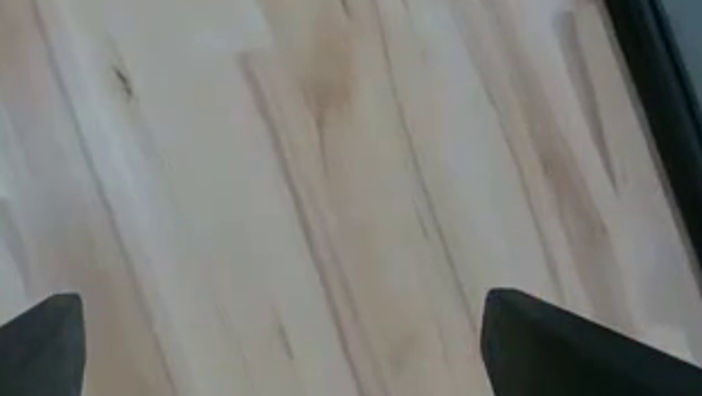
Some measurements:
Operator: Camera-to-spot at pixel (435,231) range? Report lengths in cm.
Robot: About 35.9cm
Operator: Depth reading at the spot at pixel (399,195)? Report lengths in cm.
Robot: About 34.9cm
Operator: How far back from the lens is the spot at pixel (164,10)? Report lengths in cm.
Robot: About 29.3cm
